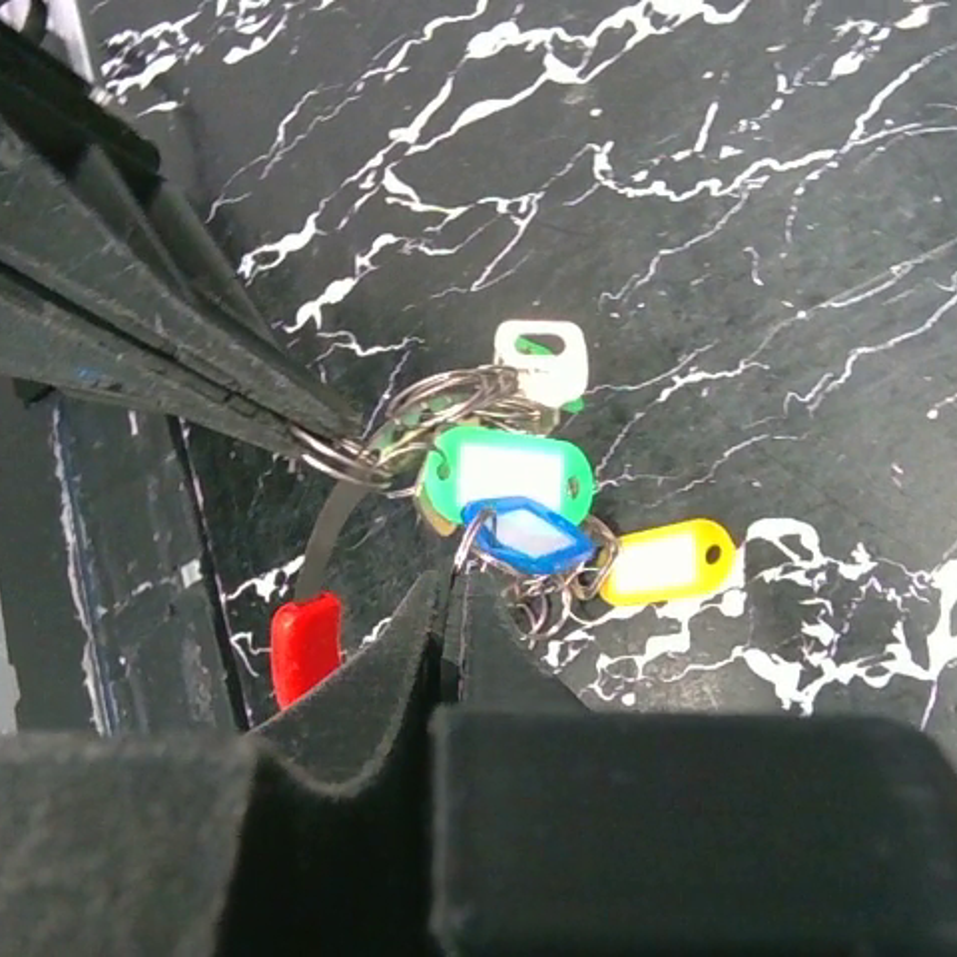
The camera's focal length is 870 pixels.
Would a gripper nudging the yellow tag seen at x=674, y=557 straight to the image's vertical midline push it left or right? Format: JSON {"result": "left"}
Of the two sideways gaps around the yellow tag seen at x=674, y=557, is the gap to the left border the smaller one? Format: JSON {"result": "no"}
